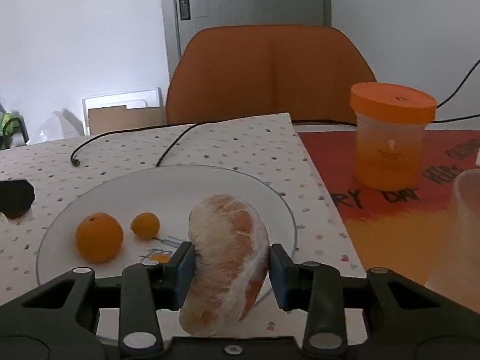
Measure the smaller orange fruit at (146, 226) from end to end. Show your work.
Actual span ≈ 2.7 cm
Edge pixels: (129, 226), (160, 226)
Apparent span = 160 - 129 = 31 px
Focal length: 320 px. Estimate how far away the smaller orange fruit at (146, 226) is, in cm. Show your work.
Depth = focal length * actual span / apparent span = 320 * 2.7 / 31 = 27.9 cm
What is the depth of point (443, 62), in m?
0.71
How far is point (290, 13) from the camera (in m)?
1.45
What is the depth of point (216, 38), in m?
0.65
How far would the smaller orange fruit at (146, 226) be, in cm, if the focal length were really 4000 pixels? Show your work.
Depth = focal length * actual span / apparent span = 4000 * 2.7 / 31 = 348.4 cm
